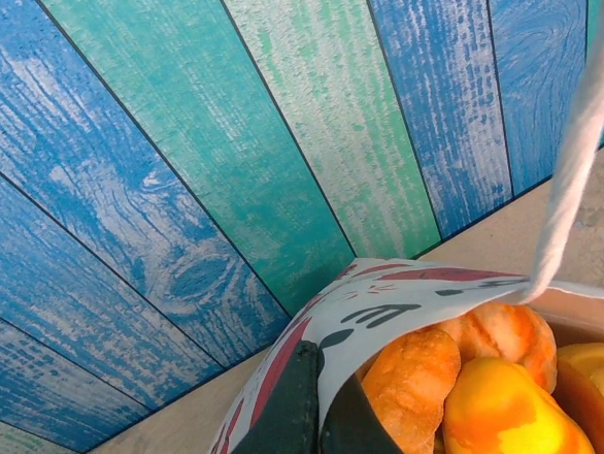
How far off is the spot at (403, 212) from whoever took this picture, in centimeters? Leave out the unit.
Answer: 41
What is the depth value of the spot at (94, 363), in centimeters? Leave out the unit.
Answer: 40
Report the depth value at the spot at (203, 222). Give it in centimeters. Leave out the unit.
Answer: 35
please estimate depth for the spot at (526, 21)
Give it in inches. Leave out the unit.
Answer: 13
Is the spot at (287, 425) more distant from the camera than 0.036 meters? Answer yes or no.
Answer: Yes.
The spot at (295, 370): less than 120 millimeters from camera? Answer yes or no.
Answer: Yes.
